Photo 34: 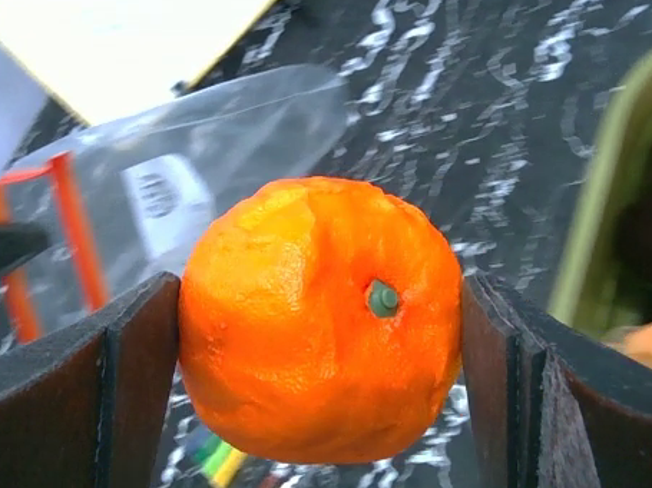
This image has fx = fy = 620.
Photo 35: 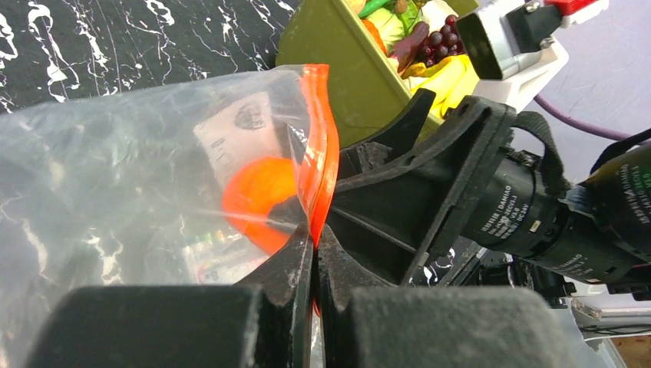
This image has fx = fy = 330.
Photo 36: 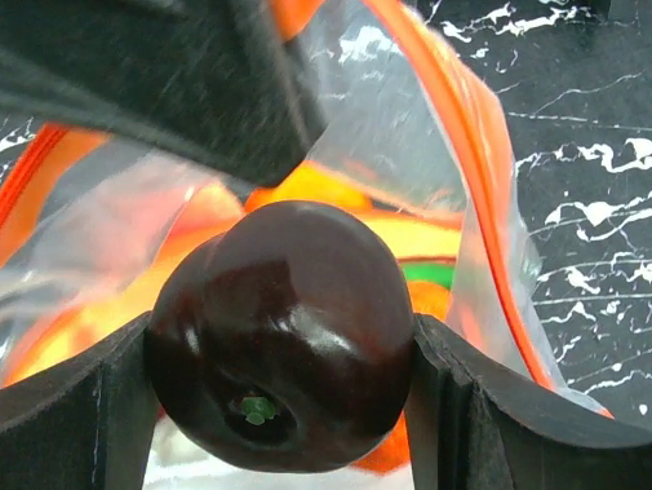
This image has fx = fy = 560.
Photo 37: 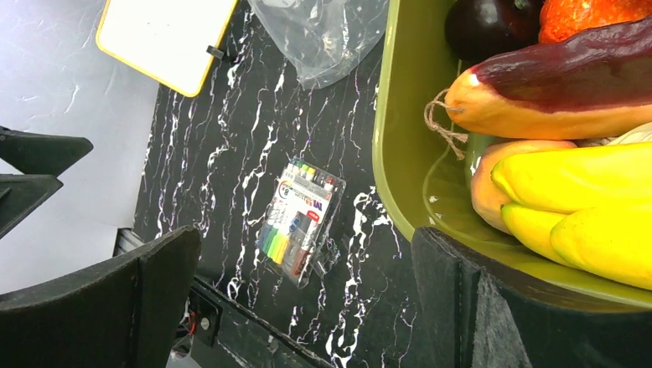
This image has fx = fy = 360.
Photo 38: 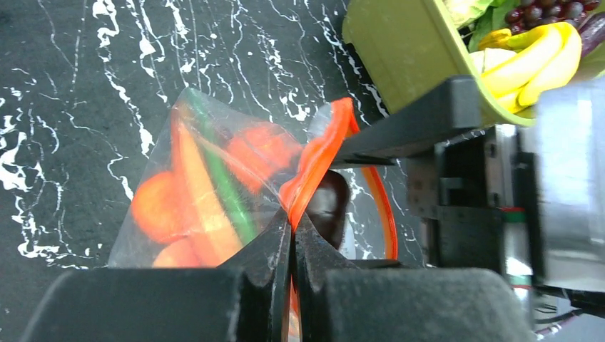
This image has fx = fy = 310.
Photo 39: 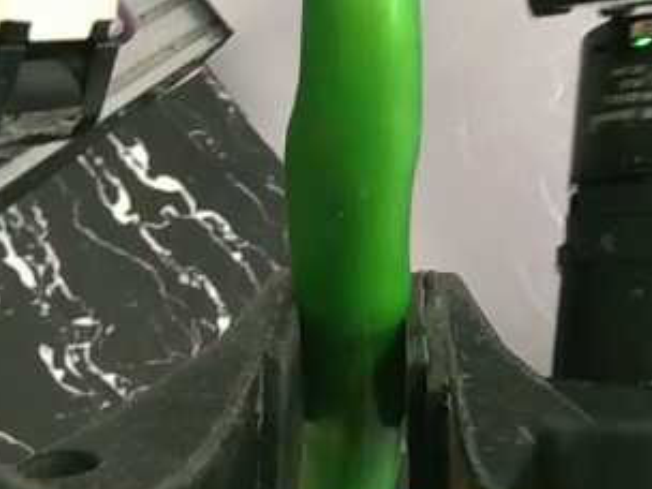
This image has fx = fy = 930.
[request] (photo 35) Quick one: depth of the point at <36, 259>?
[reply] Maybe 27.4cm.
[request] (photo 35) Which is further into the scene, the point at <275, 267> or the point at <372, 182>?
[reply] The point at <372, 182> is the more distant one.
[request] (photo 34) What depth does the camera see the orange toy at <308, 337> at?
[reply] It's 12.5cm away.
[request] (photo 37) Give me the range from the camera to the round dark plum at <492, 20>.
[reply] It's 25.0cm away.
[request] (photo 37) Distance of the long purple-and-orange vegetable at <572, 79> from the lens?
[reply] Around 20.3cm.
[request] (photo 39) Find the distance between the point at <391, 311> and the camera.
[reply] 12.1cm.
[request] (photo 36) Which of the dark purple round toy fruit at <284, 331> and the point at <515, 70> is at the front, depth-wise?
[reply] The dark purple round toy fruit at <284, 331> is closest.
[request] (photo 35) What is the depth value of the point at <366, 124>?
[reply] Roughly 41.7cm.
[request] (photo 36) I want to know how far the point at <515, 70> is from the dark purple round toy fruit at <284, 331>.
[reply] Straight line: 34.0cm.
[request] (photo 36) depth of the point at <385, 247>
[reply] Maybe 13.1cm.
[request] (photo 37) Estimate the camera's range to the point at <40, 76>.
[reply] Estimated at 65.1cm.
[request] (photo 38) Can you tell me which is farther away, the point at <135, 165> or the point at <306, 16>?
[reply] The point at <306, 16> is the more distant one.
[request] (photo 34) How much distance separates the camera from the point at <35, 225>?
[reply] It's roughly 40.1cm from the lens.
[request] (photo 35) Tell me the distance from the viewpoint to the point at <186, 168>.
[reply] It's about 35.9cm away.
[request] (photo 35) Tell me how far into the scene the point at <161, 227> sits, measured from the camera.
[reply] Estimated at 32.8cm.
